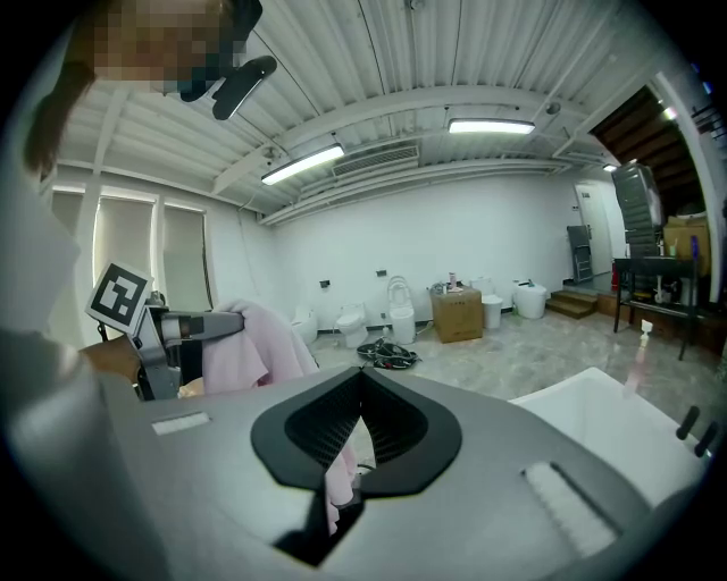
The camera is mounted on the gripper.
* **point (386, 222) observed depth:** 289 centimeters
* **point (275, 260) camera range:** 337 centimeters
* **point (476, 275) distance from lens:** 262 centimeters
